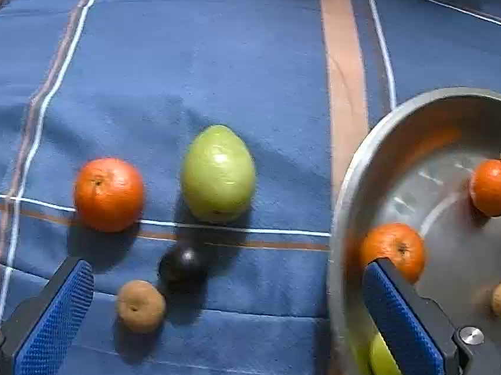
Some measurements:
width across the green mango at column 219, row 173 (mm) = 37
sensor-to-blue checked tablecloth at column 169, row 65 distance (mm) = 237
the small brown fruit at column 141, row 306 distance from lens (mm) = 158
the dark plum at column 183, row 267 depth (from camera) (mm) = 166
